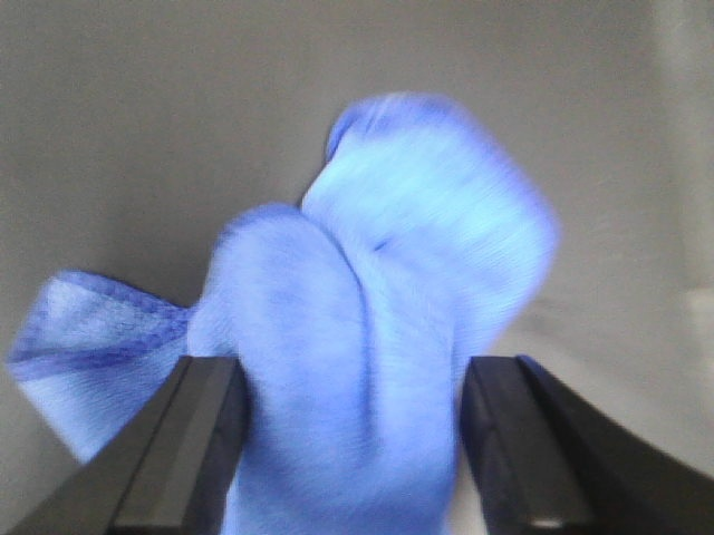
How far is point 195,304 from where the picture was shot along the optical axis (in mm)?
158

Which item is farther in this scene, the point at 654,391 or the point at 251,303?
the point at 654,391

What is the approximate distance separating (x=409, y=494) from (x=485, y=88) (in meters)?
0.126

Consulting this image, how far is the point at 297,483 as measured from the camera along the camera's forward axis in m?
0.112

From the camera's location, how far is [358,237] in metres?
0.158

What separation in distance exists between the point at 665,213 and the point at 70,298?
179 mm

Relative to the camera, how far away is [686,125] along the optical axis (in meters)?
0.184

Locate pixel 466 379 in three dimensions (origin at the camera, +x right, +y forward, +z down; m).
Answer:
(0.022, 0.110, 0.026)

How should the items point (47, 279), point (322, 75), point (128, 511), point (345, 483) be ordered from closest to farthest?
point (128, 511) < point (345, 483) < point (47, 279) < point (322, 75)

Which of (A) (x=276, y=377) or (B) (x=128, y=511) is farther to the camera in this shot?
(A) (x=276, y=377)

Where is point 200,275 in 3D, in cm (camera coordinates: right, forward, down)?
(-4.5, 16.0, 0.8)

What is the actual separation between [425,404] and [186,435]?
50 mm

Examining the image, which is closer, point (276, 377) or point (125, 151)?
point (276, 377)

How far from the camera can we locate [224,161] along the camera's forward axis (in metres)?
0.167

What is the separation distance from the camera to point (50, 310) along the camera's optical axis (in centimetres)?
15.3

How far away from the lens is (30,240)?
6.17 inches

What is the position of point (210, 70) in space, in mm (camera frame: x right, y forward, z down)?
(-45, 172, -55)

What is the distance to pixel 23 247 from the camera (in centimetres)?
15.6

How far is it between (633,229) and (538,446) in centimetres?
11.1

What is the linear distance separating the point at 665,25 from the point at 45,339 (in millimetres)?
219

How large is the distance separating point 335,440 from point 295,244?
4.5 centimetres

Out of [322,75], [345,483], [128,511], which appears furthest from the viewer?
[322,75]

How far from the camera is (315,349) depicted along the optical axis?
0.117 metres
